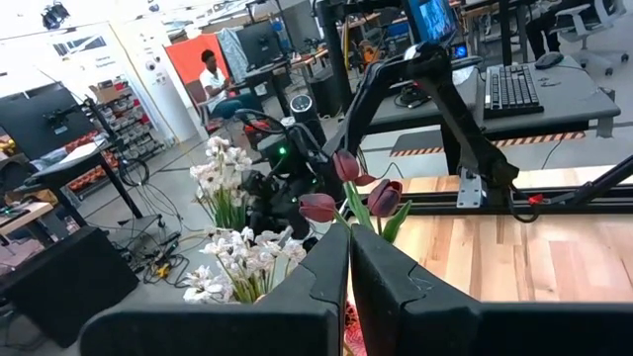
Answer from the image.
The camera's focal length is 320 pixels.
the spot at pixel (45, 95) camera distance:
8.5 ft
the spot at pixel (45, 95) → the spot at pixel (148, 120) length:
10.9 ft
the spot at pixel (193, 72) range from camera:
16.7 ft
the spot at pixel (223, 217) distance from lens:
1.7 ft
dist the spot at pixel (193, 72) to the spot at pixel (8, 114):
9.7 ft
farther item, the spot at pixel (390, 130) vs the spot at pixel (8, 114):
the spot at pixel (8, 114)
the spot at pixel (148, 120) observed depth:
18.9 ft
